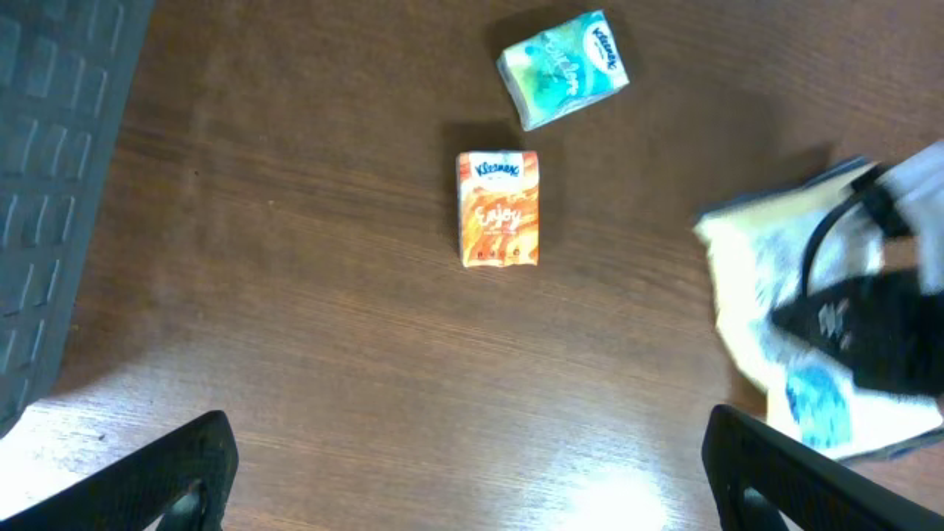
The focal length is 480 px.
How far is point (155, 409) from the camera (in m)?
0.32
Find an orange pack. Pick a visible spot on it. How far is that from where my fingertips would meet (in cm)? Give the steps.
Where the fingertips would meet: at (469, 435), depth ≈ 9.5 cm
Orange pack: at (496, 171), depth ≈ 30.8 cm
Forward = object depth - fingertip depth = 30.8 - 9.5 = 21.3 cm
Right of the fingertips ≈ 1.5 cm
Down from the fingertips ≈ -9.4 cm
Total distance = √(forward² + right² + down²) = √(21.3² + 1.5² + (-9.4)²) = 23.3 cm
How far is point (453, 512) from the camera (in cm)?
35.5
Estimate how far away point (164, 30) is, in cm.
30.7
